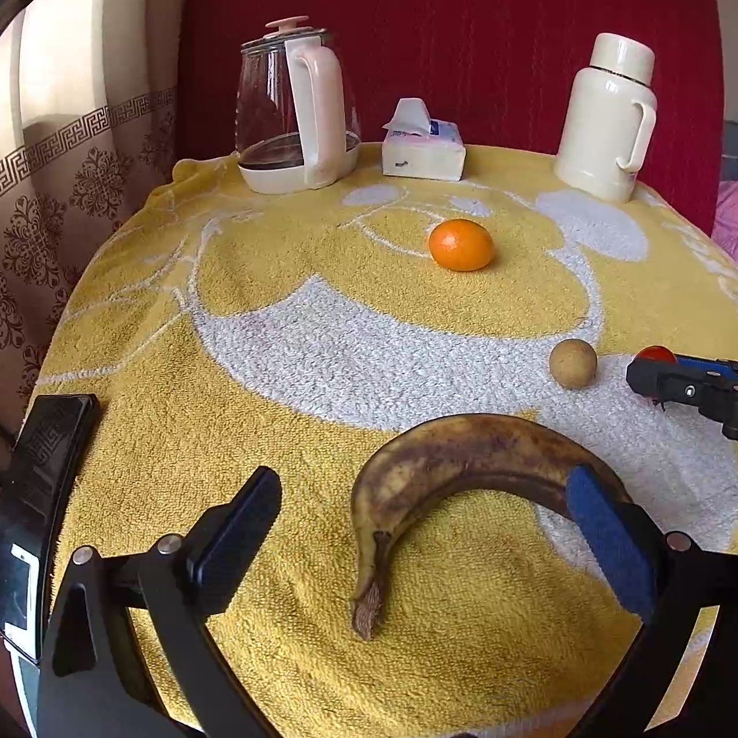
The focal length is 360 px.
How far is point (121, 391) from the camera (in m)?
0.157
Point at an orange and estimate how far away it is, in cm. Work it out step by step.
Pixel: (460, 245)
Opposite edges: (428, 245), (493, 245)
Size in pixels = 493 - 428 = 65 px
Actual size ≈ 4.5 cm
Distance from the camera = focal length × actual size / size in pixels = 360 × 4.5 / 65 = 24.9 cm
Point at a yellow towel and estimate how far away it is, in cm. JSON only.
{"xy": [238, 330], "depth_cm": 19.7}
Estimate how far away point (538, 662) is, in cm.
9.3
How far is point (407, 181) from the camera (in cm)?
36.0
